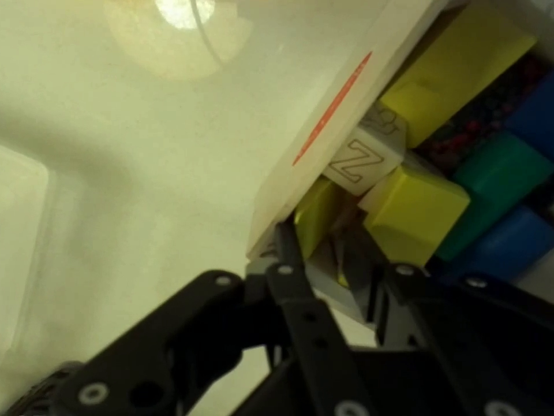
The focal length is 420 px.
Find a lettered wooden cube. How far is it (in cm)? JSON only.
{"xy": [370, 155], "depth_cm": 17.0}
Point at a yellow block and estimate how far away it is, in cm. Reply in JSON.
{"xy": [418, 208], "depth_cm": 17.1}
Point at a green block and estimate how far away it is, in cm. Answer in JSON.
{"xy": [506, 169], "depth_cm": 17.6}
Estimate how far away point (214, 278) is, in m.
0.119
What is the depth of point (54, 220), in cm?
24.7
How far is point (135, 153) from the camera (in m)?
0.225
